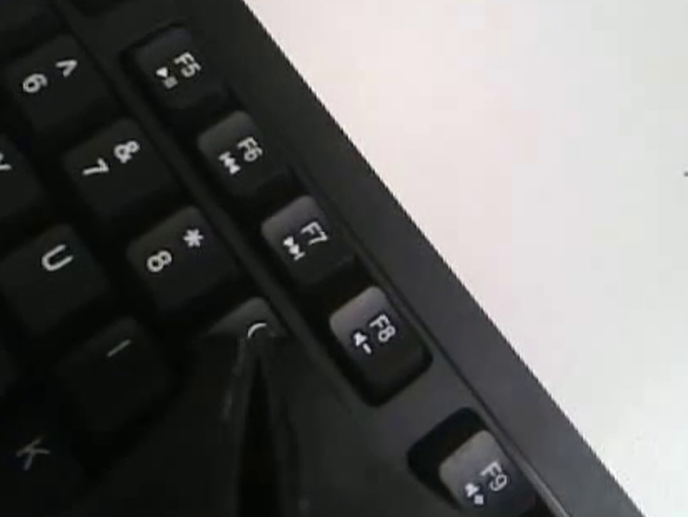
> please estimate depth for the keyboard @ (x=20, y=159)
14 centimeters
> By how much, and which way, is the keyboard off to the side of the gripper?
left by 4 centimeters
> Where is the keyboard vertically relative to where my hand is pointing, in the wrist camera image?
up by 3 centimeters
